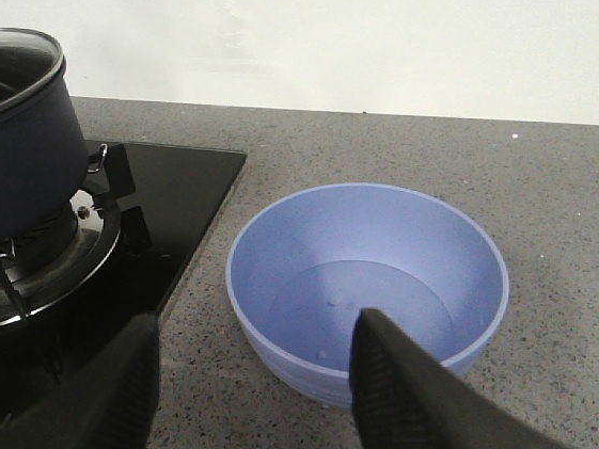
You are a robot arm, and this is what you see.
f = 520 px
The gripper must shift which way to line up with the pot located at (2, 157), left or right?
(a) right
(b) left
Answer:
(b)
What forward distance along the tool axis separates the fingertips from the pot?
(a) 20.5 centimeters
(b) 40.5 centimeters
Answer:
(a)
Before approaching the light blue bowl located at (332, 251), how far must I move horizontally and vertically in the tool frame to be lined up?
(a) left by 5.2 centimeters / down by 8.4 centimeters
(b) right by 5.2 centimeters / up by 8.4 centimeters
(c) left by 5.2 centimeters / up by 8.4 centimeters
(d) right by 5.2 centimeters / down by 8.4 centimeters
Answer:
(d)
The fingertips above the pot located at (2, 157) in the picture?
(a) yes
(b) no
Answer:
(b)
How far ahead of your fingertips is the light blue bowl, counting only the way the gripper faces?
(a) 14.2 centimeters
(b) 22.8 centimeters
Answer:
(b)
